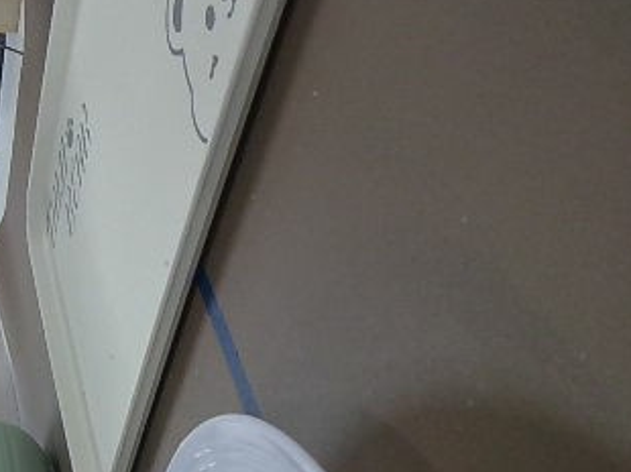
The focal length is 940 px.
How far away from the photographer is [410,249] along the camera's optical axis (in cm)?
23.9

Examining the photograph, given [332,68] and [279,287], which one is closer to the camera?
[332,68]

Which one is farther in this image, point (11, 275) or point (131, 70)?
point (11, 275)

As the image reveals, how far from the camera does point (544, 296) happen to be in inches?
7.67

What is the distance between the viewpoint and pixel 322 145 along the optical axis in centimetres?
28.4

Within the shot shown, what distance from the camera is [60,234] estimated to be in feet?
1.96

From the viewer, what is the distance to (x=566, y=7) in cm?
19.2

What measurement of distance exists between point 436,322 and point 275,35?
0.13m

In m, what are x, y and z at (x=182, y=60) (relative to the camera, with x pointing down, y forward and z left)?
(-0.071, 0.387, 0.054)

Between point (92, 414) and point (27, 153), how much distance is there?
0.27 metres

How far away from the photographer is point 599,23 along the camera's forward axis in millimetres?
184

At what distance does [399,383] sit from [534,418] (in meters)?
0.05

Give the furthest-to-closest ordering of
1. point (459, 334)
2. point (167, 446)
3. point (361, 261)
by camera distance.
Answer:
point (167, 446), point (361, 261), point (459, 334)

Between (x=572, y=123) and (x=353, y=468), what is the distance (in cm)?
12.2

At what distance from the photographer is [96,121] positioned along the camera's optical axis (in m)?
0.51

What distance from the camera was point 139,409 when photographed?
0.42m

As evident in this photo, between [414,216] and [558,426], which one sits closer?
[558,426]

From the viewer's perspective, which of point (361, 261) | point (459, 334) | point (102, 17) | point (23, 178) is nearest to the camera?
point (459, 334)

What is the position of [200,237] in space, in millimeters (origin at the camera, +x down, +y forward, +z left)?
(0, 353, 43)

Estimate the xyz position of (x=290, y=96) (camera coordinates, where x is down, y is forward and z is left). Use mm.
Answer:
(-44, 304, 8)

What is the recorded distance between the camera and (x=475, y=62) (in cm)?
21.8

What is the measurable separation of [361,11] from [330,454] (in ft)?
0.42

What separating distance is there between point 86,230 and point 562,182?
0.39m
